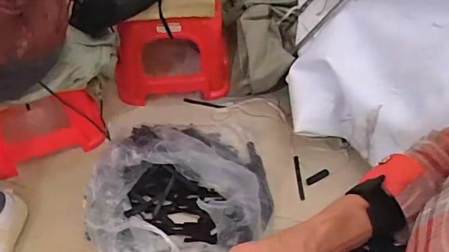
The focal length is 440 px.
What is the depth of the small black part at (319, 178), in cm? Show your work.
Edges: (306, 183), (328, 171)
True size ≈ 6.3 cm
Size in the image = √((328 − 306)² + (183 − 171)²) = 25 px
Depth = focal length × true size / size in the image = 440 × 6.3 / 25 = 110.9 cm
